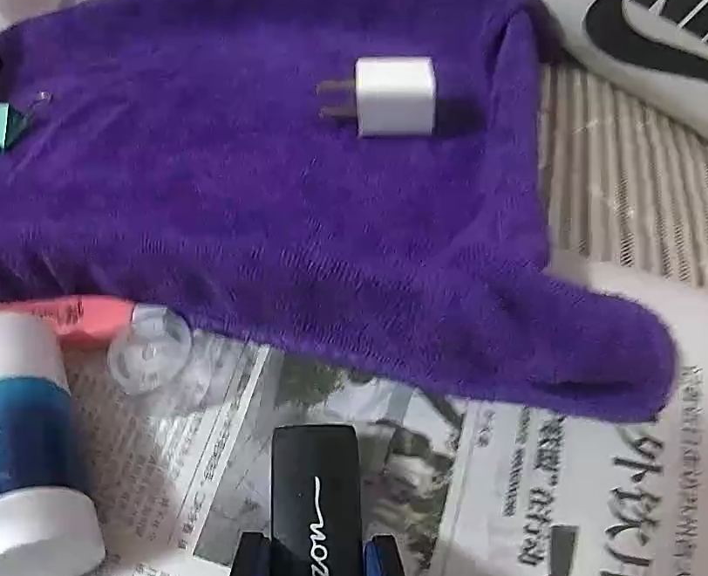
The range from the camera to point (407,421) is 14 centimeters.
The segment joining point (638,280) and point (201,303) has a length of 14 centimeters.
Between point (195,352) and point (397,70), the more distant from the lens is point (397,70).
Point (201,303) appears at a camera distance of 15 centimeters.
